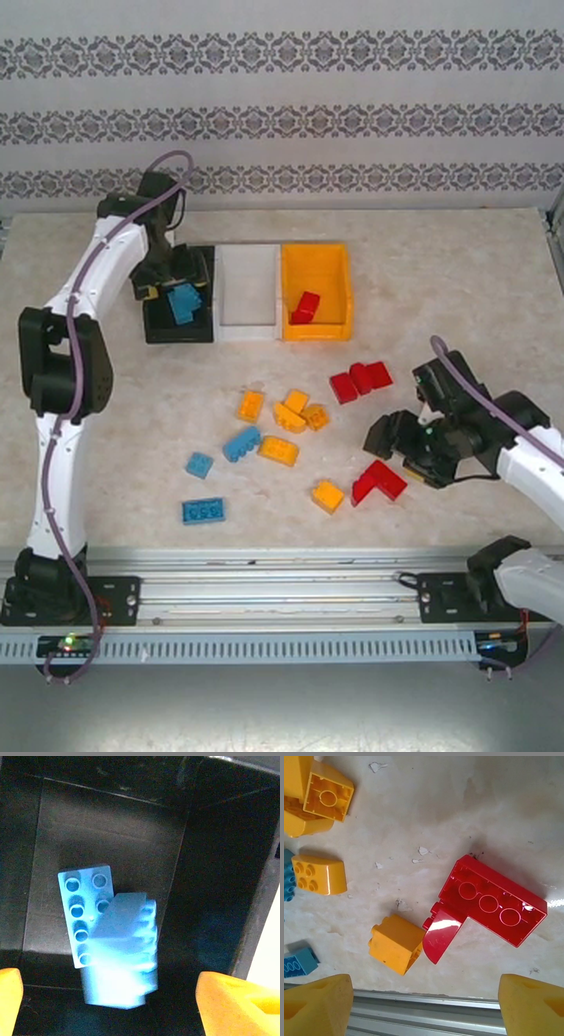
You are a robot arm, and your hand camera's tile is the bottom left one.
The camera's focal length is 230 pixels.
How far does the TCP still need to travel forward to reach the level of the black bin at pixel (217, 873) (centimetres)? 4.4
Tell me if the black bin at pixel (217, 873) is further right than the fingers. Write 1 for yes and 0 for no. 1
